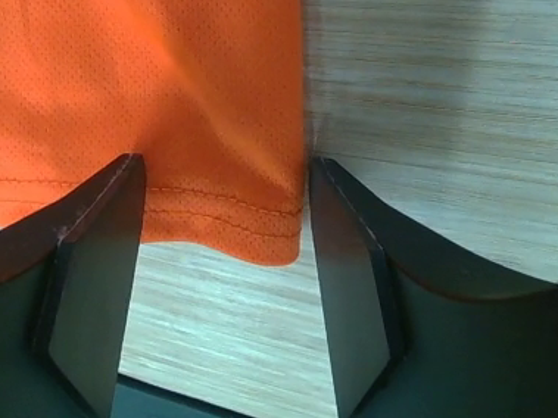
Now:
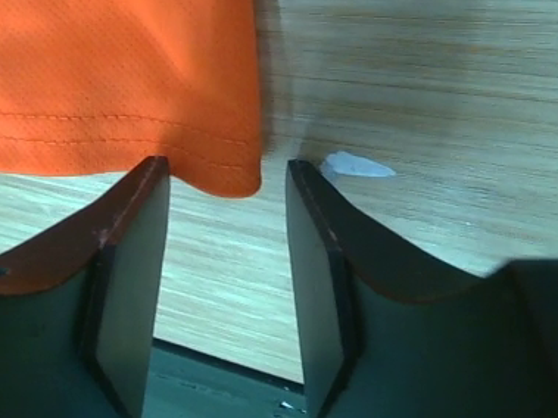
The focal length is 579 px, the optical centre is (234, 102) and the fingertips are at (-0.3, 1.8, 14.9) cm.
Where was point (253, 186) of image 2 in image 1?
[292, 254]
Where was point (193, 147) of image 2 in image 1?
[234, 218]
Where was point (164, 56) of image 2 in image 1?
[210, 131]
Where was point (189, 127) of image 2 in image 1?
[234, 199]
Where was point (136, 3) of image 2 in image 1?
[186, 81]
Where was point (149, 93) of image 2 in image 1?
[193, 166]
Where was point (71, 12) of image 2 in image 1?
[121, 87]
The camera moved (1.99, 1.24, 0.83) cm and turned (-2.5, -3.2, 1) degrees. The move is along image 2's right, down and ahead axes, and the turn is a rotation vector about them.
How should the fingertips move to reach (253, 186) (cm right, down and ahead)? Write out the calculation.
Match in image 1: (292, 254)
Lens distortion: small
Without the rotation = (292, 254) rotated by (2.5, 3.2, -1) degrees = (327, 227)
Parallax in x = 327 - 253 = 74 px
Pixels from centre = 327 - 234 = 93 px
Depth = (focal length × move right - pixels from centre × move ahead) / parallax = (579 × 1.99 - 93 × 0.83) / 74 = (1152.21 - 77.19) / 74 = 1075.02 / 74 = 14.5 cm
Right of the camera = (x - centre x) × depth / focal length = (253 - 234) × 14.5 / 579 = 0.5 cm
Down from the camera = (y - centre y) × depth / focal length = (186 - 102) × 14.5 / 579 = 2.1 cm
From the fingertips = (right, down, depth) - fingertips = (0.5, 2.1, 14.5) - (-0.3, 1.8, 14.9) = (0.8, 0.3, -0.4) cm
Between the fingers? yes
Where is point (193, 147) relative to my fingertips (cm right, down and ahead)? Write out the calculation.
Match in image 1: (234, 218)
Lens distortion: small
Without the rotation = (234, 218) rotated by (2.5, 3.2, -1) degrees = (268, 192)
Parallax in x = 268 - 193 = 75 px
Pixels from centre = 268 - 234 = 34 px
Depth = (focal length × move right - pixels from centre × move ahead) / parallax = (579 × 1.99 - 34 × 0.83) / 75 = (1152.21 - 28.22) / 75 = 1123.99 / 75 = 15.0 cm
Right of the camera = (x - centre x) × depth / focal length = (193 - 234) × 15.0 / 579 = -1.1 cm
Down from the camera = (y - centre y) × depth / focal length = (147 - 102) × 15.0 / 579 = 1.2 cm
From the fingertips = (right, down, depth) - fingertips = (-1.1, 1.2, 15.0) - (-0.3, 1.8, 14.9) = (-0.8, -0.6, 0.1) cm
Between the fingers? yes
